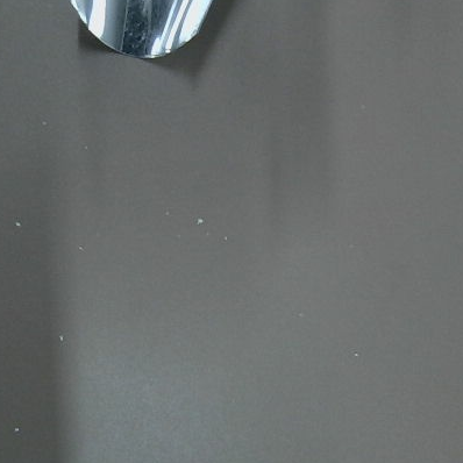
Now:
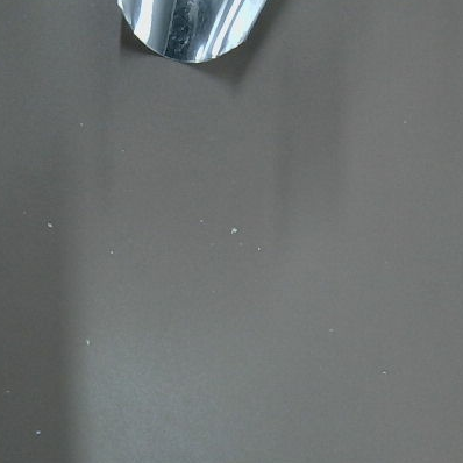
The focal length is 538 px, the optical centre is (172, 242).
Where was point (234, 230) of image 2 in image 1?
[200, 221]
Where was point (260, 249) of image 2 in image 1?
[227, 238]
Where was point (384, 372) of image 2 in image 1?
[357, 355]
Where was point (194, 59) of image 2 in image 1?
[150, 54]
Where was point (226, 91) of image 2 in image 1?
[185, 84]
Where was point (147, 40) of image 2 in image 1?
[102, 37]
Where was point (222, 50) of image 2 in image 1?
[176, 44]
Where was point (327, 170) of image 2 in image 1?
[289, 157]
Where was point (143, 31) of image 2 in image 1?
[98, 29]
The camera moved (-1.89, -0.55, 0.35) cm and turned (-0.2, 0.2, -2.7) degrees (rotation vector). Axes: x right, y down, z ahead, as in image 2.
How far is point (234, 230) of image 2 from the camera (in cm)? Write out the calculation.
In image 1: (200, 221)
Lens distortion: small
Without the rotation = (200, 221) rotated by (0.2, -0.2, 2.7) degrees = (199, 220)
Disparity in x = 199 - 234 = -35 px
Pixels from centre = 199 - 172 = 27 px
Depth = (focal length * move right - pixels from centre * move ahead) / disparity = (538 * (-1.89) - 27 * 0.35) / (-35) = (-1016.82 - 9.45) / (-35) = -1026.27 / (-35) = 29.3 cm
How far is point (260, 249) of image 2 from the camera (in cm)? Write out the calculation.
In image 1: (227, 238)
Lens distortion: small
Without the rotation = (227, 238) rotated by (0.2, -0.2, 2.7) degrees = (225, 239)
Disparity in x = 225 - 260 = -35 px
Pixels from centre = 225 - 172 = 53 px
Depth = (focal length * move right - pixels from centre * move ahead) / disparity = (538 * (-1.89) - 53 * 0.35) / (-35) = (-1016.82 - 18.55) / (-35) = -1035.37 / (-35) = 29.6 cm
